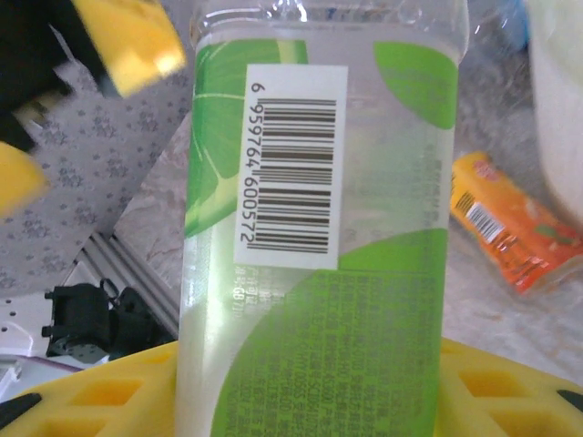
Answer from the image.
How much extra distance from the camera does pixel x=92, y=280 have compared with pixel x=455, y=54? Pixel x=92, y=280 sits 61.3 centimetres further back.
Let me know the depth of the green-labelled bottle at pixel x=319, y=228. Estimated at 5.9 centimetres.
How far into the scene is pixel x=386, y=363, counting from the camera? The depth is 5.8 centimetres.
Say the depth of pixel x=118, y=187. I'd estimate 74.6 centimetres.
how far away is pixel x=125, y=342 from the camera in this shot Depth: 48.9 centimetres.
